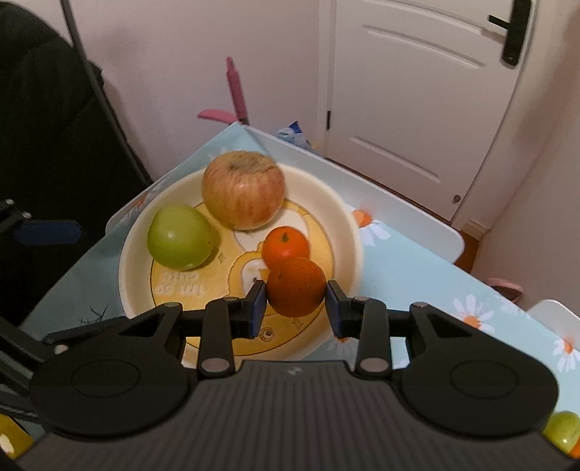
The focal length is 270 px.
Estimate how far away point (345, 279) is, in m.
0.20
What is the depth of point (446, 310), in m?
0.20
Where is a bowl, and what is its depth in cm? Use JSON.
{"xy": [313, 207], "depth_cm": 25.3}
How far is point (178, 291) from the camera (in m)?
0.21
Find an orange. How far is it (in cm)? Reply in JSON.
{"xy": [297, 282], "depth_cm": 13.3}
